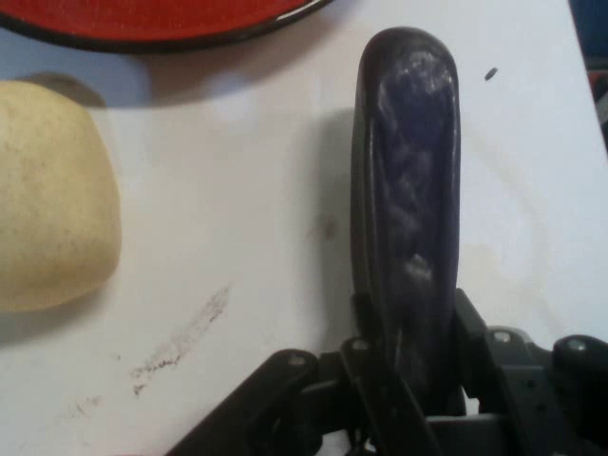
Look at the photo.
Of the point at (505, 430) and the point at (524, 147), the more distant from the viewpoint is the point at (524, 147).
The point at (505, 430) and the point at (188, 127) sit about 0.180 m from each other.
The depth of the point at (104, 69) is 0.249 m.
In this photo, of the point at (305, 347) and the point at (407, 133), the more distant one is the point at (305, 347).
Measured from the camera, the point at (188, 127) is 0.244 m away.
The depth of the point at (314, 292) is 0.226 m.
